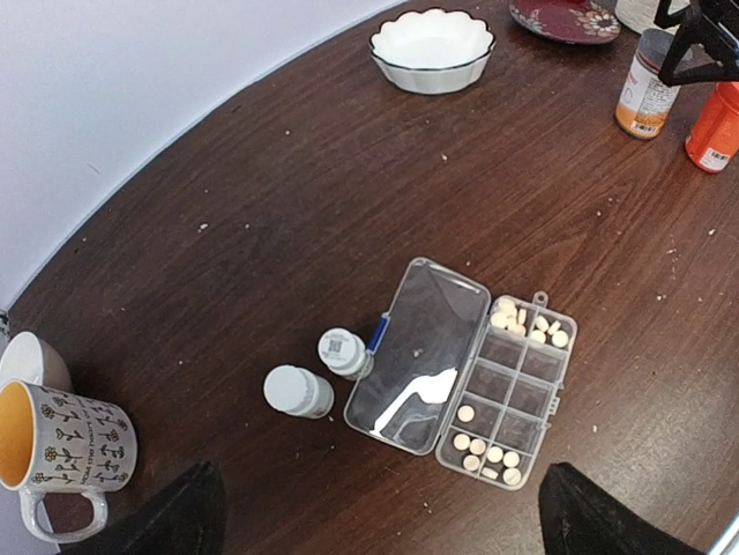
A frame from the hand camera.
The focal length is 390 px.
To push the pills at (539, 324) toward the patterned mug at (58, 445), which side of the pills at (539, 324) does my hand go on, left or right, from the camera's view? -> Right
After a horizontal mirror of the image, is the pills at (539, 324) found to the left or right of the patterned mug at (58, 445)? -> Left
